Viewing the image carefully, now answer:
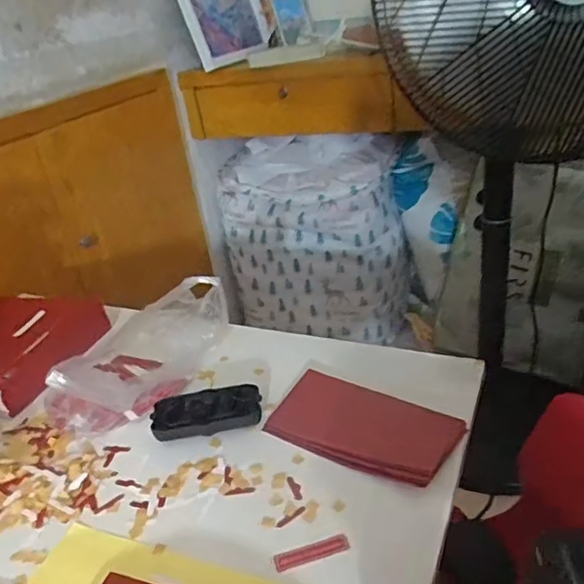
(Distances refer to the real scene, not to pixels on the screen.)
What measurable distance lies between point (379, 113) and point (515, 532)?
42.73 inches

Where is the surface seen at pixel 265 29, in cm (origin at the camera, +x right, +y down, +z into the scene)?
(-7.3, -73.7, 154.7)

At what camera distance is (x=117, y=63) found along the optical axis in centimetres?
118.6

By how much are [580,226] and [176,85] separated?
98.7 centimetres

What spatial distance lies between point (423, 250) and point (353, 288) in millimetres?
213

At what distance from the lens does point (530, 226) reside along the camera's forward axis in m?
1.199

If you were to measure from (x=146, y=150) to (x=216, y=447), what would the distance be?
1039mm

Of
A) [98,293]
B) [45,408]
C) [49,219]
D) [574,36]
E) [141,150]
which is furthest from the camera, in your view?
[141,150]

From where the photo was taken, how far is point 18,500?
51.8cm

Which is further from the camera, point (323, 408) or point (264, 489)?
point (323, 408)

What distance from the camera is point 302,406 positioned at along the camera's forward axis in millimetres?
579

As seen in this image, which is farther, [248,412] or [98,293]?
[98,293]

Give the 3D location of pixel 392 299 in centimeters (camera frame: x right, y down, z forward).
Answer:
(28.0, 2.1, 153.7)

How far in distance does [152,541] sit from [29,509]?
13.0 cm

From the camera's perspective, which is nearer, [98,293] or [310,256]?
[98,293]

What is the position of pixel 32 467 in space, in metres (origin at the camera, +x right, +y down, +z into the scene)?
(-0.259, 0.175, 0.551)

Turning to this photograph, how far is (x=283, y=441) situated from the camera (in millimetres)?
552

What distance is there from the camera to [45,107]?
103.2 cm

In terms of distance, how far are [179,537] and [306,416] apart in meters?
0.167

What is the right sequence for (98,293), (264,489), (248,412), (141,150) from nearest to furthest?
(264,489)
(248,412)
(98,293)
(141,150)

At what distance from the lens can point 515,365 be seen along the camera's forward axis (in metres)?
1.291

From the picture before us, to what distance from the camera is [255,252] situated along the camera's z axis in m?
1.552

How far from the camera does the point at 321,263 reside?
4.867 feet
